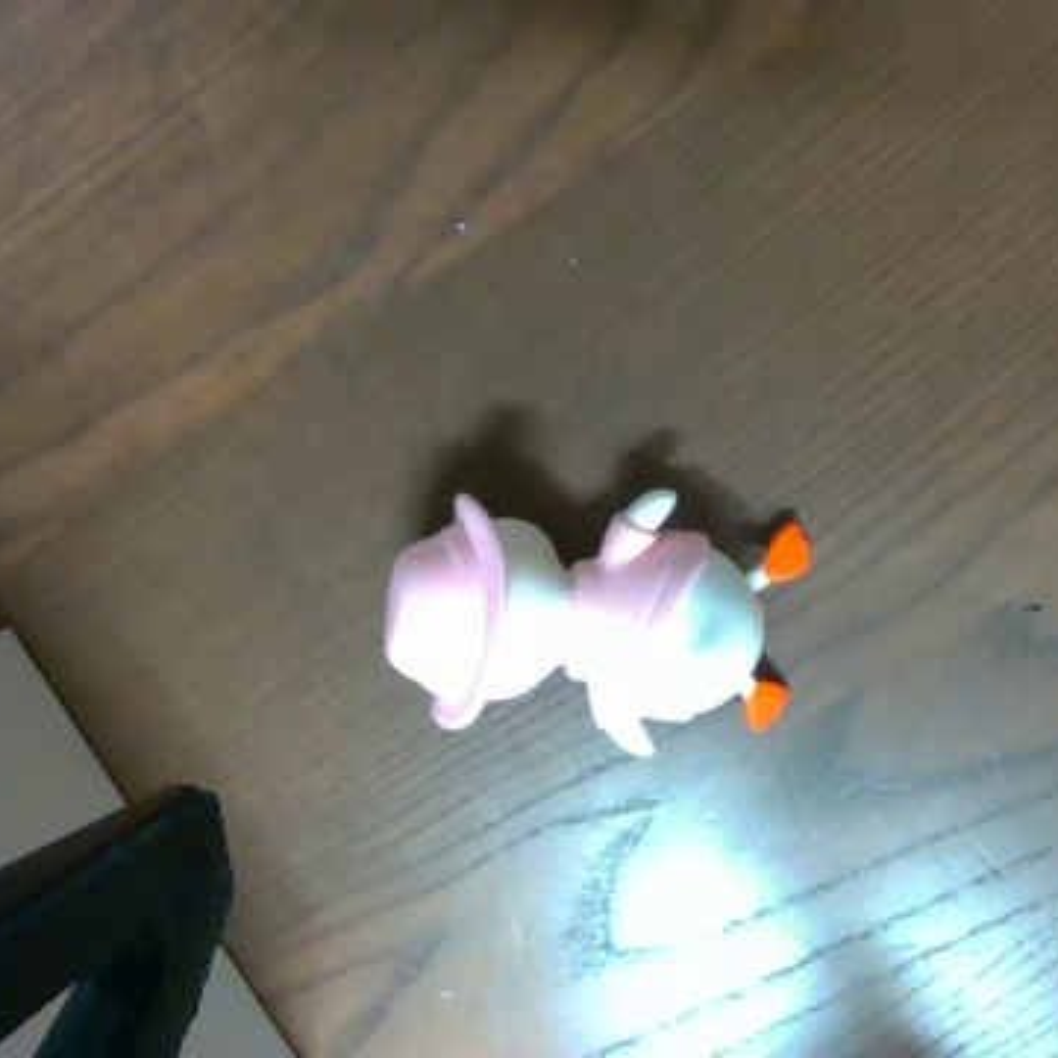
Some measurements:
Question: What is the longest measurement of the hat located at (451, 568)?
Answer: 5.5 cm

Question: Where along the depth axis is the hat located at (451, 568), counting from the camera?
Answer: 25.5 cm

